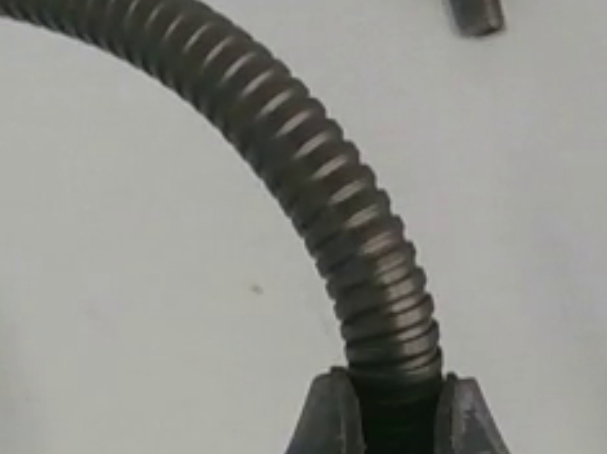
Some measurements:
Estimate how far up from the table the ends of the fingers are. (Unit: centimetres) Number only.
27.0

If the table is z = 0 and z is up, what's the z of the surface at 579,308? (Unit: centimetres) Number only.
0.0

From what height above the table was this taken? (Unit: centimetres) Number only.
40.0

